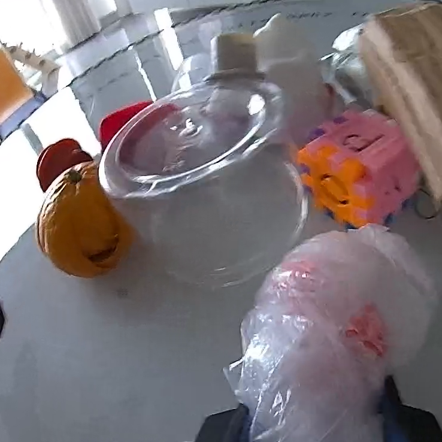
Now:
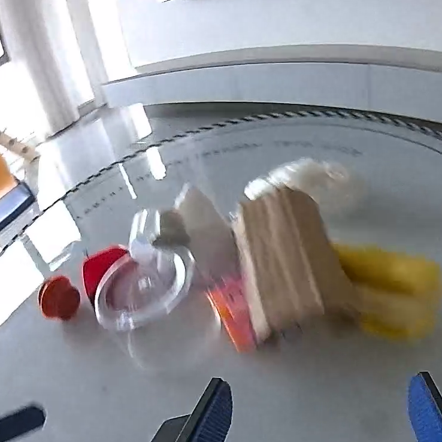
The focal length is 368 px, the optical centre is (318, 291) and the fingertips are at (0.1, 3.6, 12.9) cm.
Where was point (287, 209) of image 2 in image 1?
out of view
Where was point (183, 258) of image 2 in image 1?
[265, 95]
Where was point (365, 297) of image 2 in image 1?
out of view
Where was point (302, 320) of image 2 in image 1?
out of view
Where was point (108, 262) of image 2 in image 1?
[130, 115]
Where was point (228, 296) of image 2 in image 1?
[344, 146]
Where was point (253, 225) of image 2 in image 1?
[408, 39]
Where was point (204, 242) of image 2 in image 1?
[291, 82]
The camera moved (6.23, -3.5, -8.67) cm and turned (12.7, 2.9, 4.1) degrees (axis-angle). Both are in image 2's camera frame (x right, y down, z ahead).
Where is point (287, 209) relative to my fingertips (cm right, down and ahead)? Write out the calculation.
In image 1: out of view, so can't triangulate
Estimated depth ≈ 22.6 cm
Right of the camera = (x − centre x) × depth / focal length = (287 − 318) × 22.6 / 368 = -1.9 cm
Down from the camera = (y − centre y) × depth / focal length = (209 − 291) × 22.6 / 368 = -5.0 cm
From the fingertips = (right, down, depth) − fingertips = (-1.9, -5.0, 22.6) − (0.1, 3.6, 12.9) = (-2.0, -8.6, 9.7) cm
Would closing now pinch that exact spot? no
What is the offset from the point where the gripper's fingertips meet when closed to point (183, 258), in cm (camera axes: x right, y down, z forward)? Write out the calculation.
In image 1: (265, 95)
Lens distortion: too large to triangulate
Estimated depth ≈ 26.8 cm
Right of the camera ≈ -10.3 cm
Down from the camera ≈ -2.5 cm
From the fingertips = (right, down, depth) − fingertips = (-10.3, -2.5, 26.8) − (0.1, 3.6, 12.9) = (-10.4, -6.1, 13.9) cm
Would closing now pinch that exact spot? no
